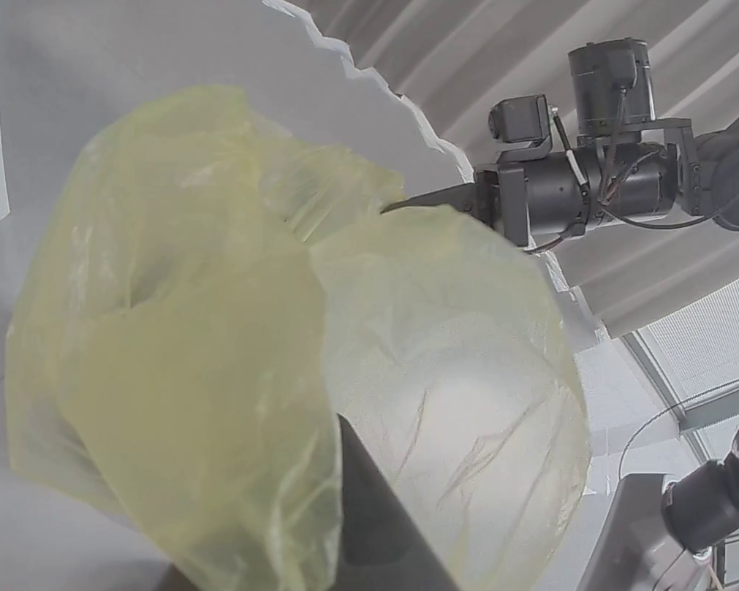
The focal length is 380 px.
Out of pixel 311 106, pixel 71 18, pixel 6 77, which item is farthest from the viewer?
pixel 311 106

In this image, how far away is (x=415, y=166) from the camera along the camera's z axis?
1141mm

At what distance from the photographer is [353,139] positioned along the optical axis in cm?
98.5

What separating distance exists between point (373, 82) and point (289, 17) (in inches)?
14.82

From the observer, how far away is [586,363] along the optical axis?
1.504 m

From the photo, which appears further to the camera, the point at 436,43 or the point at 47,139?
the point at 436,43

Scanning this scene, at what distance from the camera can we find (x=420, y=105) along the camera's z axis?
1293 millimetres

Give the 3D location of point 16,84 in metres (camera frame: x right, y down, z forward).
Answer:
(-0.596, -0.340, 0.402)

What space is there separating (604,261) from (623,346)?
798 mm

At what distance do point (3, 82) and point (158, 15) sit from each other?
453 mm

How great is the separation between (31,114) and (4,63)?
0.475 ft

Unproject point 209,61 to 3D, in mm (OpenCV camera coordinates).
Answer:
(-366, -546, 728)

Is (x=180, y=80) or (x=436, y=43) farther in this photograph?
(x=436, y=43)

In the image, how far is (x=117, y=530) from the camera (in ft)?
1.186

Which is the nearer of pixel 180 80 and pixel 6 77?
pixel 6 77

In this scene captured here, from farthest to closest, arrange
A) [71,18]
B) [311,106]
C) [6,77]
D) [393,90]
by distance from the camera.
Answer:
[393,90], [311,106], [71,18], [6,77]

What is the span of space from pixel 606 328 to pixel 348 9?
1.738 metres

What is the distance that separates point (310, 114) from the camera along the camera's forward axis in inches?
35.38

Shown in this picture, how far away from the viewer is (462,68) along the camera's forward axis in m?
1.141

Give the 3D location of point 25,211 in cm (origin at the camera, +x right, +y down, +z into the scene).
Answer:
(-47.7, -9.8, 38.7)

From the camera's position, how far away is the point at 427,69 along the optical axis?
3.752ft

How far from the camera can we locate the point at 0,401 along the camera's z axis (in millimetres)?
315

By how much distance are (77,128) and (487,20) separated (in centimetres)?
117.7
